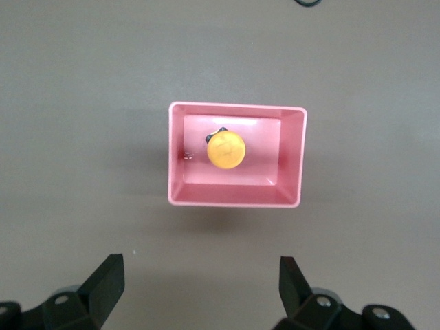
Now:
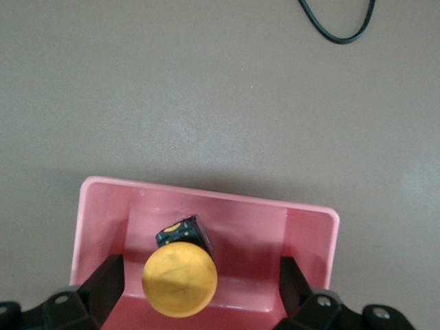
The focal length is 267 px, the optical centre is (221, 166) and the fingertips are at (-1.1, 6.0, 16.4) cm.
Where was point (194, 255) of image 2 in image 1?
[233, 135]
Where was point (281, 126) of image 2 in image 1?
[273, 67]
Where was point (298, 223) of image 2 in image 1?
[286, 125]
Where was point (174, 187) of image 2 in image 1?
[217, 103]
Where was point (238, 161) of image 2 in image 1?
[247, 92]
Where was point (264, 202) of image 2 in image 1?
[267, 107]
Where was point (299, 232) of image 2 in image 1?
[287, 130]
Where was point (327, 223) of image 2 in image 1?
[300, 117]
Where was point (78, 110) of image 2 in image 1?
[142, 69]
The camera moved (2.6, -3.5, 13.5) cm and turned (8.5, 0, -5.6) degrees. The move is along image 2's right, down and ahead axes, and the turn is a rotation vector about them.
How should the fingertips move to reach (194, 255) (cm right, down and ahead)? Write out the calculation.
Match in image 1: (233, 135)
Lens distortion: small
Without the rotation = (233, 135) rotated by (-8.5, 0, 5.6) degrees = (234, 176)
Parallax in y = 176 - 255 = -79 px
Pixels from centre = 176 - 166 = 10 px
Depth = (focal length * move down - pixels from centre * move ahead) / parallax = (267 * (-3.5) - 10 * 13.5) / (-79) = (-934.5 - 135) / (-79) = -1069.5 / (-79) = 13.5 cm
Right of the camera = (x - centre x) * depth / focal length = (194 - 221) * 13.5 / 267 = -1.4 cm
Down from the camera = (y - centre y) * depth / focal length = (255 - 166) * 13.5 / 267 = 4.5 cm
From the fingertips = (right, down, depth) - fingertips = (-1.4, 4.5, 13.5) - (-1.1, 6.0, 16.4) = (-0.3, -1.5, -2.9) cm
Between the fingers? maybe
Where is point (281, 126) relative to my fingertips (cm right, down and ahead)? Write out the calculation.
Match in image 1: (273, 67)
Lens distortion: small
Without the rotation = (273, 67) rotated by (-8.5, 0, 5.6) degrees = (278, 115)
Parallax in y = 115 - 126 = -11 px
Pixels from centre = 115 - 166 = -51 px
Depth = (focal length * move down - pixels from centre * move ahead) / parallax = (267 * (-3.5) - (-51) * 13.5) / (-11) = (-934.5 - (-688.5)) / (-11) = -246 / (-11) = 22.4 cm
Right of the camera = (x - centre x) * depth / focal length = (281 - 221) * 22.4 / 267 = 5.0 cm
Down from the camera = (y - centre y) * depth / focal length = (126 - 166) * 22.4 / 267 = -3.4 cm
From the fingertips = (right, down, depth) - fingertips = (5.0, -3.4, 22.4) - (-1.1, 6.0, 16.4) = (6.1, -9.4, 6.0) cm
Between the fingers? no
